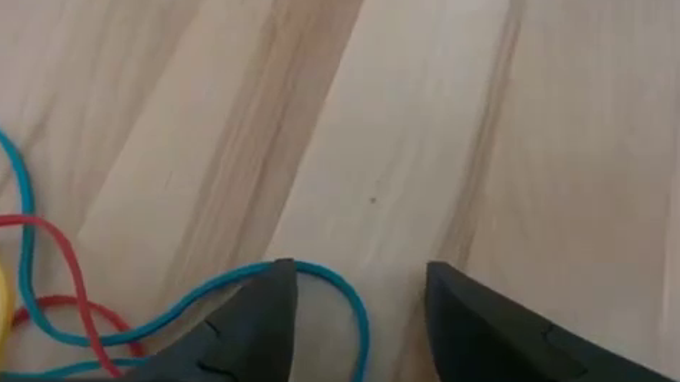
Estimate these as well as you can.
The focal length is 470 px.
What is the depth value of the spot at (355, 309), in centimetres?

The depth is 10.1 centimetres.

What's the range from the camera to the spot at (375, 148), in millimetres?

The camera is 114 millimetres from the spot at (375, 148).

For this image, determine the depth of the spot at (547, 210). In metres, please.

Maybe 0.111 metres.

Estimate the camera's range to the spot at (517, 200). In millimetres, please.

The camera is 111 millimetres from the spot at (517, 200).

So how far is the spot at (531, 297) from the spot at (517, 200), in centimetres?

2.3 centimetres or so.

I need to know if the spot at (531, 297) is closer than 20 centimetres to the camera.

yes

